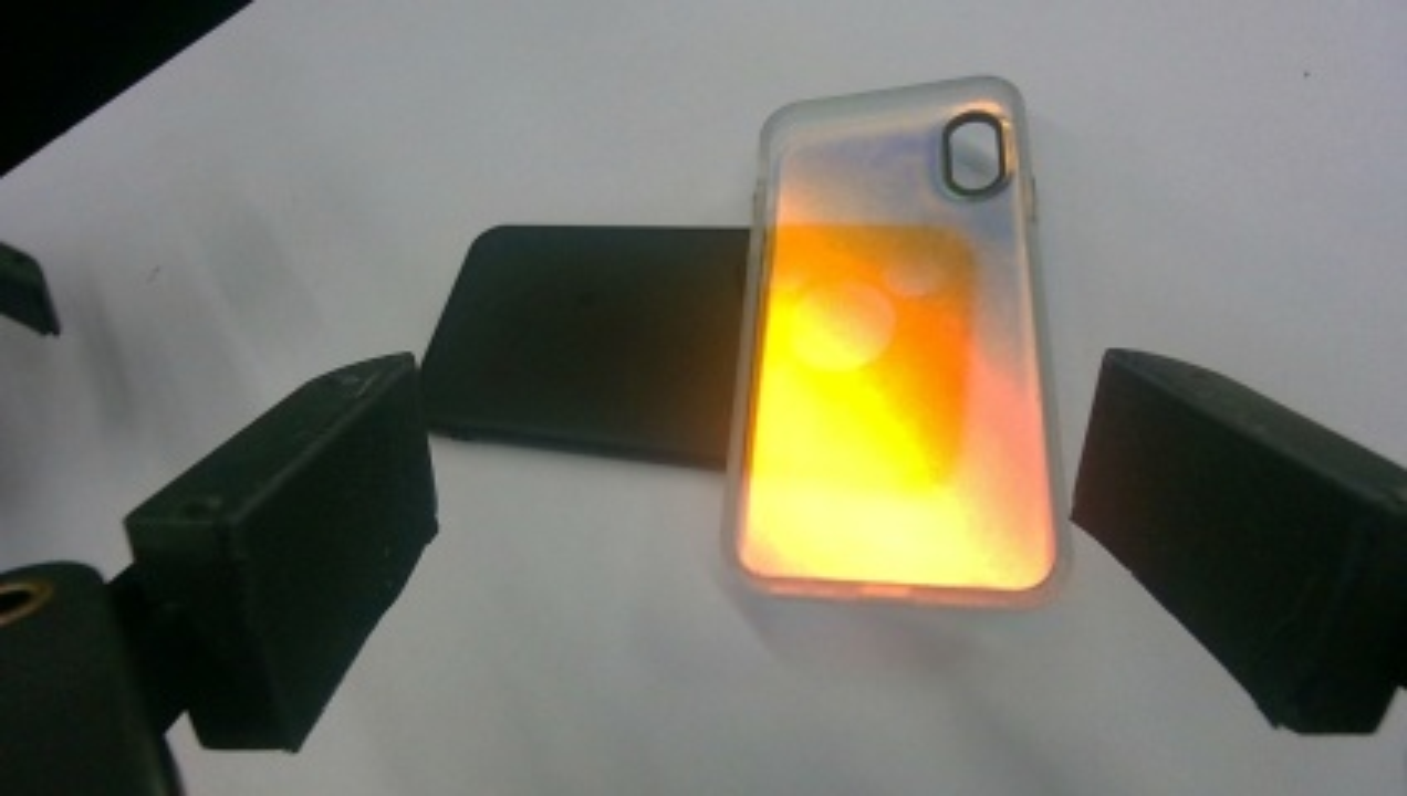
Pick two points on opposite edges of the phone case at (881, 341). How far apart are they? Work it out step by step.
Physical size: about 7.5 cm
Edges: (744, 341), (1040, 341)
Apparent size = 1040 - 744 = 296 px
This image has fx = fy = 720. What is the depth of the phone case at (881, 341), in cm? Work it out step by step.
Depth = focal length * physical size / apparent size = 720 * 7.5 / 296 = 18.2 cm
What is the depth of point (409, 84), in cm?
31.8
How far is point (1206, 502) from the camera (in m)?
0.076
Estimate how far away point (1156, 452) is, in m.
0.082
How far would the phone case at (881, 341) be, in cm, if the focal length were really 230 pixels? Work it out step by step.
Depth = focal length * physical size / apparent size = 230 * 7.5 / 296 = 5.8 cm
